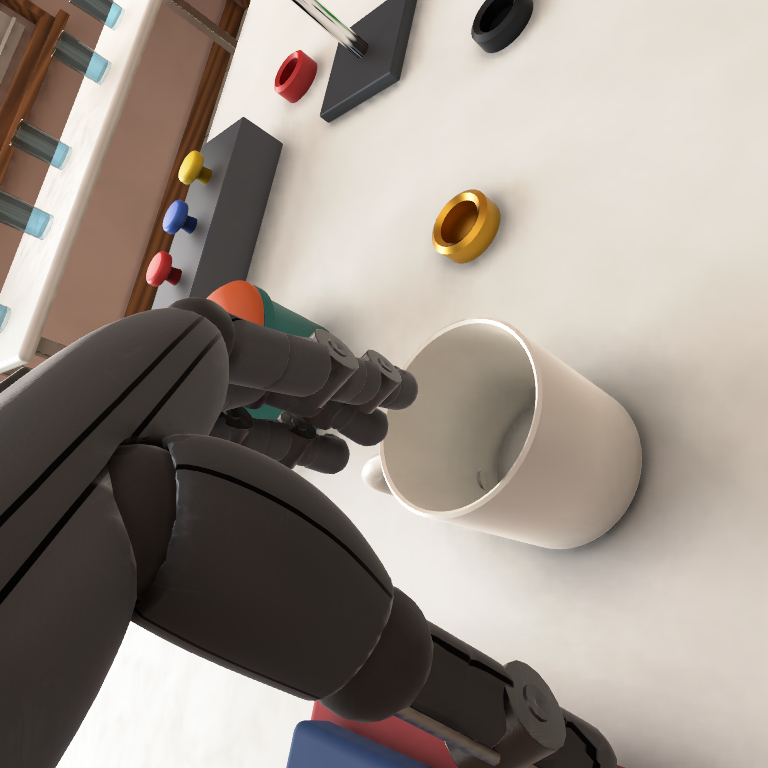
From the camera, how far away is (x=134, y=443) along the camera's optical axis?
8.7cm

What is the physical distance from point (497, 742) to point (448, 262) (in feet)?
1.286

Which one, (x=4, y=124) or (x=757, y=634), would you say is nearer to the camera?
(x=757, y=634)

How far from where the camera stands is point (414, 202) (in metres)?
0.521

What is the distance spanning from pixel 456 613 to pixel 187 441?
1.016 feet

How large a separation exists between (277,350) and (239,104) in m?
0.854

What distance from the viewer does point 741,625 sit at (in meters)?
0.263

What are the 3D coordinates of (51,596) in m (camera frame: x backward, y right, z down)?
(-0.062, -0.031, 0.020)

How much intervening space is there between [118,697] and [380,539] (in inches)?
13.38

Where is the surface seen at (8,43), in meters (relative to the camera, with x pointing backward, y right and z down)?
(-2.726, -1.520, -1.379)

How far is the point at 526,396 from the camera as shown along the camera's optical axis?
358 mm

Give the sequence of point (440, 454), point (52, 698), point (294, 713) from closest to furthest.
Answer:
point (52, 698) < point (440, 454) < point (294, 713)

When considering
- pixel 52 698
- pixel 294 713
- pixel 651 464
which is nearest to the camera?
pixel 52 698

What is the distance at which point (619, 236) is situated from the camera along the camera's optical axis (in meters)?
0.368

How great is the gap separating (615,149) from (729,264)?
11.3 cm

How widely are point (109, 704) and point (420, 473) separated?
1.494ft

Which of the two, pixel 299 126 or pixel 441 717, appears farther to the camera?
pixel 299 126

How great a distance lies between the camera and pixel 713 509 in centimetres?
28.5

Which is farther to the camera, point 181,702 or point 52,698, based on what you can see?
point 181,702

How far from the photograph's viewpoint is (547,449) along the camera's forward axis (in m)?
0.260

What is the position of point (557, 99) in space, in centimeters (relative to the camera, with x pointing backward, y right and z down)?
(-44.2, 11.4, -18.7)

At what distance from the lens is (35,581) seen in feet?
0.202

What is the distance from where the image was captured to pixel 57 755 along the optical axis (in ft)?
0.208
